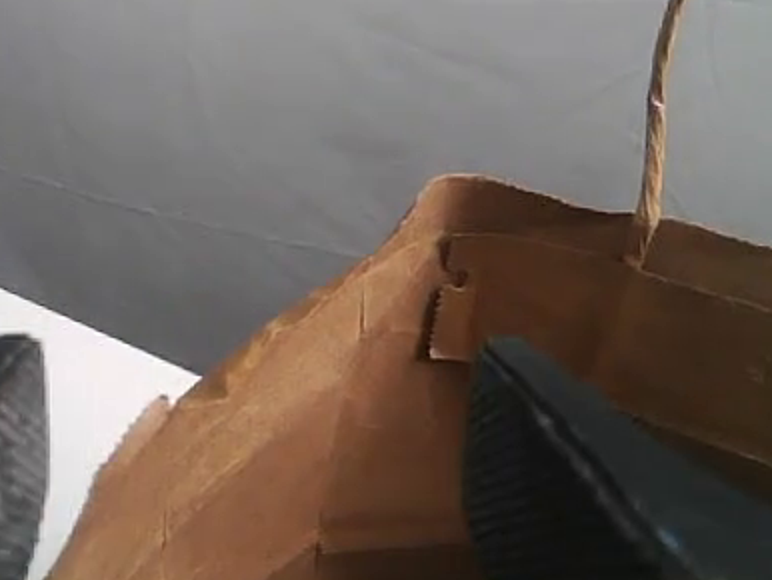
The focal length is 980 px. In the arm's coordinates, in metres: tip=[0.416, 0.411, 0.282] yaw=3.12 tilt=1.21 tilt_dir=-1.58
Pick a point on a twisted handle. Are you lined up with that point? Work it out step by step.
Twisted handle: pixel (677, 5)
Spot straight below the gripper: below the picture
Error right in the picture ≈ 0.098 m
Error up in the picture ≈ 0.130 m
Picture right, in the arm's axes = (cos(yaw), sin(yaw)) = (cos(3.12), sin(3.12)) = (-1.000, 0.022)
Picture up, in the arm's axes = (-sin(yaw), cos(yaw)) = (-0.022, -1.000)
Move = error right · picture right + error up · picture up = 0.098 · (-1.000, 0.022) + 0.130 · (-0.022, -1.000) = (-0.101, -0.128) m
Goal = tip + move = (0.416, 0.411) + (-0.101, -0.128) = (0.315, 0.283) m
Length of the move = √((-0.101)² + (-0.128)²) = 0.163 m
Lined up (within 0.02 m)? 0.163 ≥ 0.02, so no
